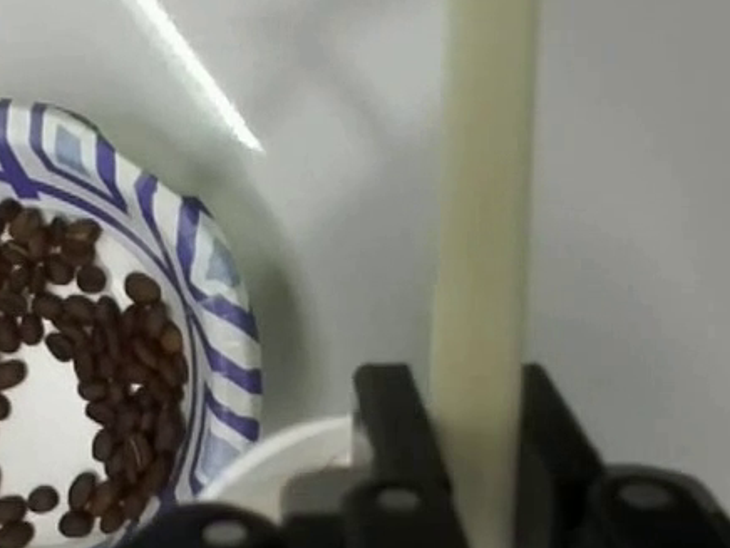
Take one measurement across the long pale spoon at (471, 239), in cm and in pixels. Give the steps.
Actual size ≈ 1.1 cm
Endpoints: (439, 238), (529, 243)
Apparent size = √((529 - 439)² + (243 - 238)²) = 90 px
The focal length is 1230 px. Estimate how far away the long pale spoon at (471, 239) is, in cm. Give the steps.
Distance from the camera = focal length × actual size / apparent size = 1230 × 1.1 / 90 = 15.0 cm
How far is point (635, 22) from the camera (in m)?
0.329
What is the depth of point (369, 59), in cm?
34.2
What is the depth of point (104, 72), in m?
0.358
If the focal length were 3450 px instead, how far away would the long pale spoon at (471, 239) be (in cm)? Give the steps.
Distance from the camera = focal length × actual size / apparent size = 3450 × 1.1 / 90 = 42.2 cm
